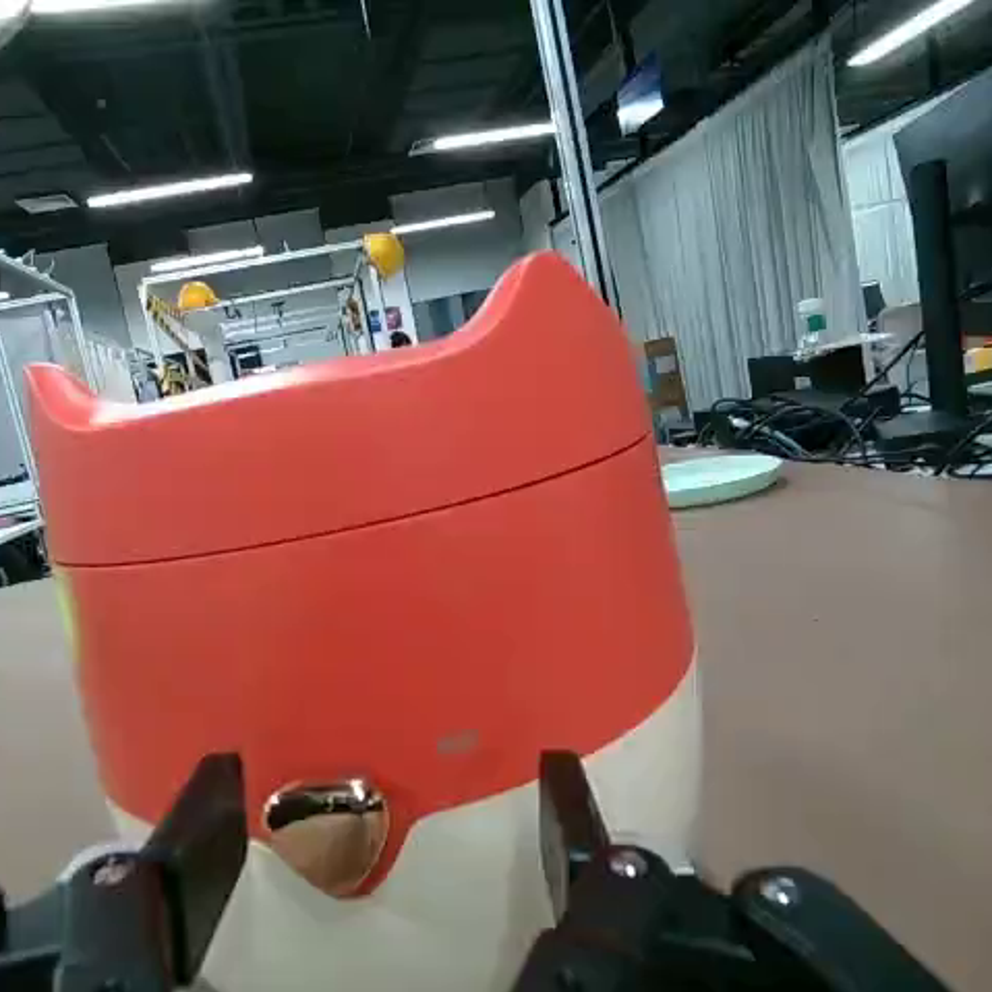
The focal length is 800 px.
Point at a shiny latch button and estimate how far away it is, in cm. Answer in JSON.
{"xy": [324, 823], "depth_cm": 16.1}
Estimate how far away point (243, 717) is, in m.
0.169
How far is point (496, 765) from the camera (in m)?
0.170
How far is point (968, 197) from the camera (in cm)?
97.8
